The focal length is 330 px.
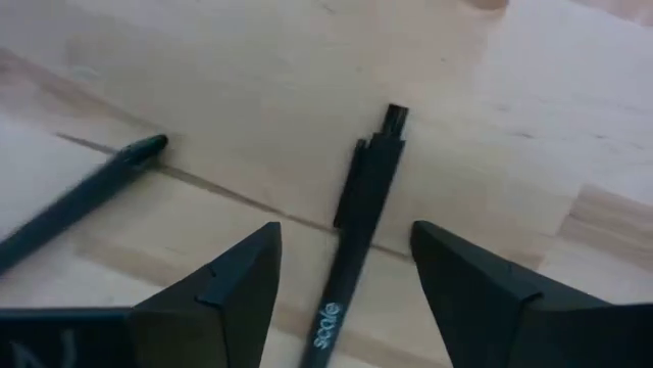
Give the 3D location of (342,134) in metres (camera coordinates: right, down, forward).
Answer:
(0.005, -0.015, 0.103)

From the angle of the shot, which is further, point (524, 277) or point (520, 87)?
point (520, 87)

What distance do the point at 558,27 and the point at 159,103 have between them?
12.0cm

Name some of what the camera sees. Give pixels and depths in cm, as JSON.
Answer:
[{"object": "black pen", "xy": [357, 219], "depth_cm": 10.5}]

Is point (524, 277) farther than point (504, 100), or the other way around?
point (504, 100)

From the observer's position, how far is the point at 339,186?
0.353 ft

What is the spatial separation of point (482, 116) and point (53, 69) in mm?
137

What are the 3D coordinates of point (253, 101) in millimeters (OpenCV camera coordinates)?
(-23, -25, 103)

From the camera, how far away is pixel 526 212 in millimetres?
104

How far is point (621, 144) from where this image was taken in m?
0.096

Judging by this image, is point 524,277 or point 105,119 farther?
point 105,119

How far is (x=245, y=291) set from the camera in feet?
0.222

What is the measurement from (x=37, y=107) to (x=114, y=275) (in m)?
0.065

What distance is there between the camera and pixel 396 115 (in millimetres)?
96

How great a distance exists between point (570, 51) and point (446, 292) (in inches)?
2.94

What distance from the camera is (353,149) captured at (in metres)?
0.104

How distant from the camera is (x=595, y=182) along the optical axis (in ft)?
0.326

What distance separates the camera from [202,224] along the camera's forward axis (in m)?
0.116
